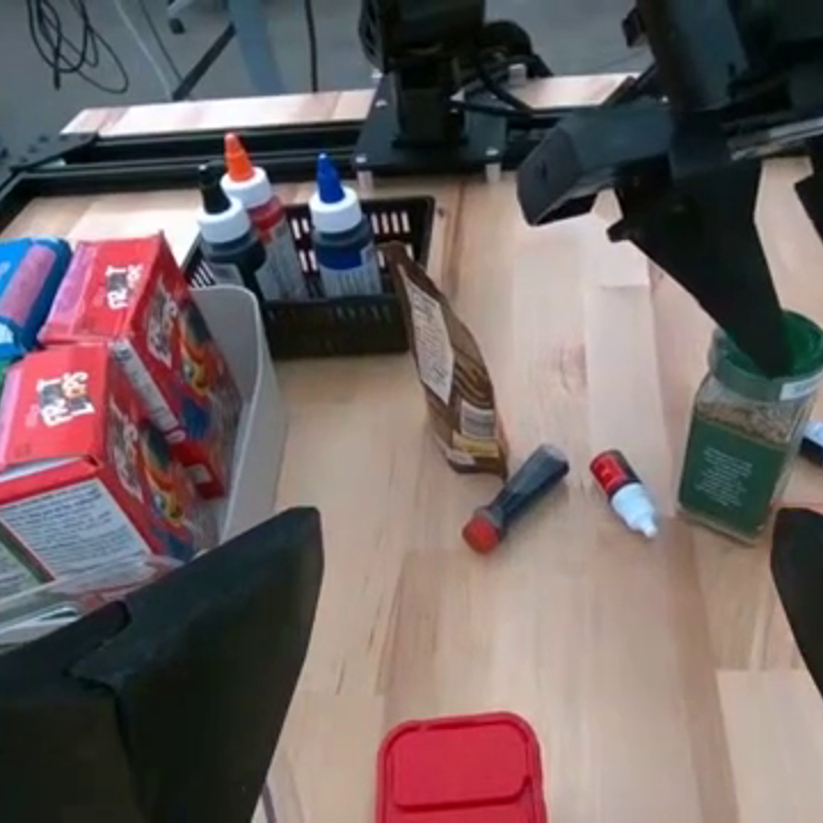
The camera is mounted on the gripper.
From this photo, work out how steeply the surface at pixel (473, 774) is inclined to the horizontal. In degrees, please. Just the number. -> 2
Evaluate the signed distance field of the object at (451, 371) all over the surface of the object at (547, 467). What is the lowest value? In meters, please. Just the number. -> 0.009
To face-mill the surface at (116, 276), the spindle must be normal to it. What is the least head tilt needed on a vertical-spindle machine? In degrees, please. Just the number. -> 8
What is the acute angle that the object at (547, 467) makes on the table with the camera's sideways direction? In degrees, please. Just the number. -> 44
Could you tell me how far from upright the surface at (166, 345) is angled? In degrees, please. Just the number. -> 2
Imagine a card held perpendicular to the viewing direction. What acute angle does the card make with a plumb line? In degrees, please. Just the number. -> 45
